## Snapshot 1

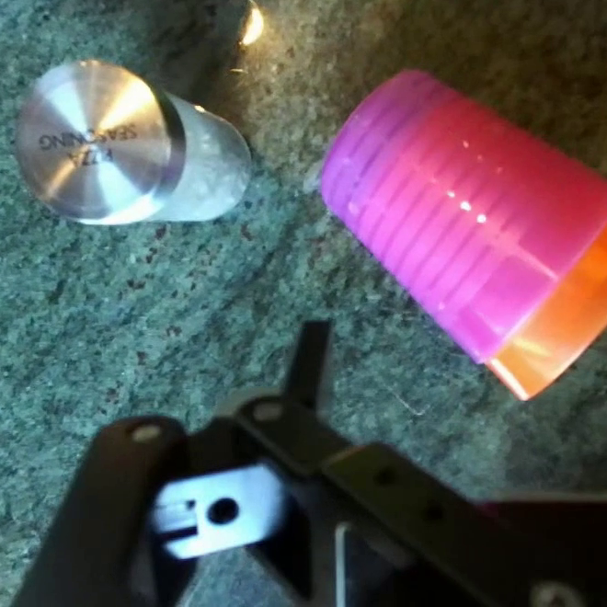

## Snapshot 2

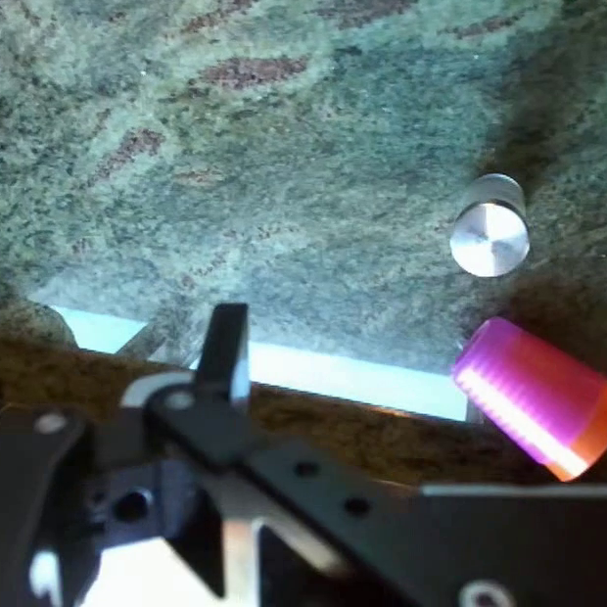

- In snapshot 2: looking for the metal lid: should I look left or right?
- right
